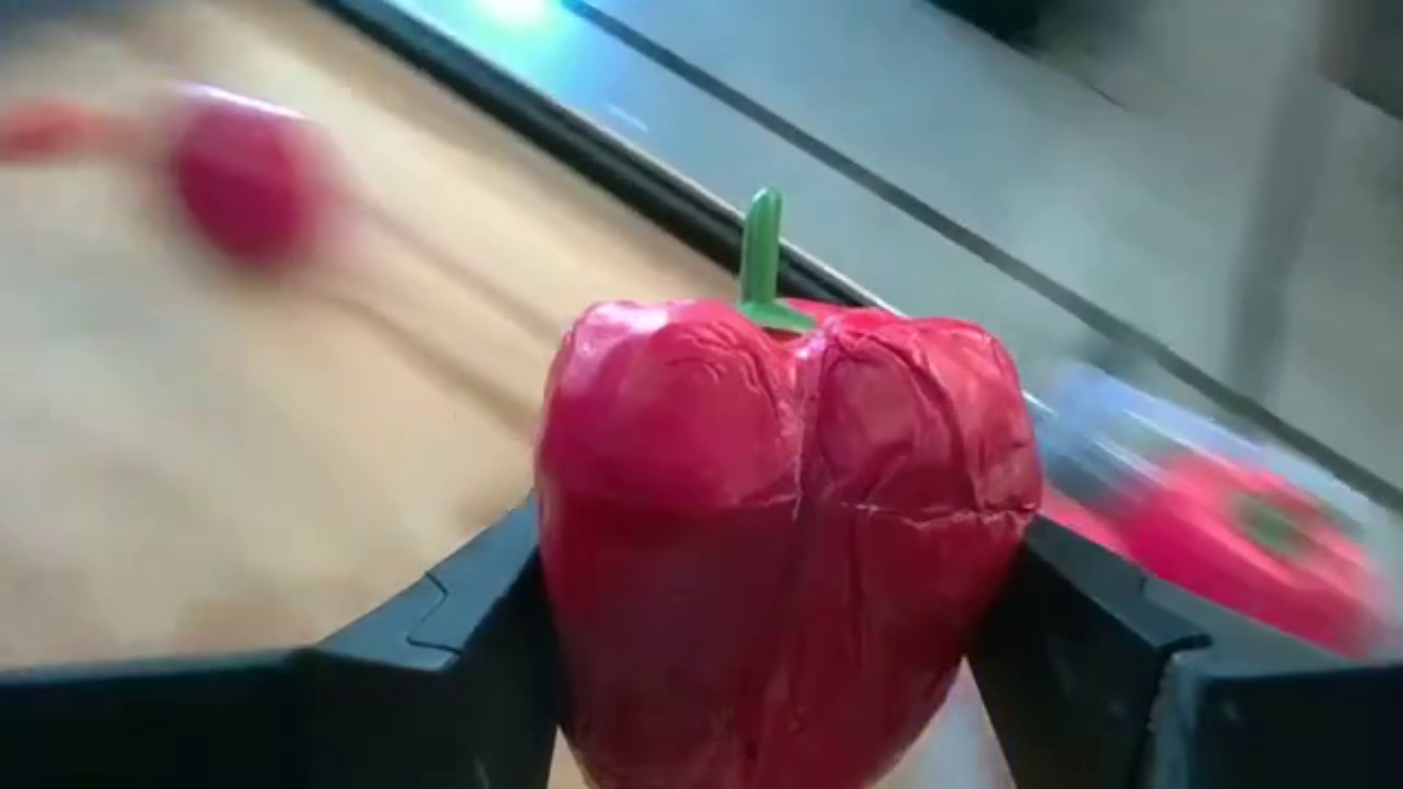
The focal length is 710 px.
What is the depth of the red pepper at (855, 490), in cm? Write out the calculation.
Physical size ≈ 5.5 cm
Edges: (540, 490), (1040, 490)
Size in pixels = 1040 - 540 = 500 px
Depth = focal length · physical size / size in pixels = 710 · 5.5 / 500 = 7.8 cm
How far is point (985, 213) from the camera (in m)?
1.86
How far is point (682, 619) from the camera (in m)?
0.07
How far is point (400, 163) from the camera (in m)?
0.36
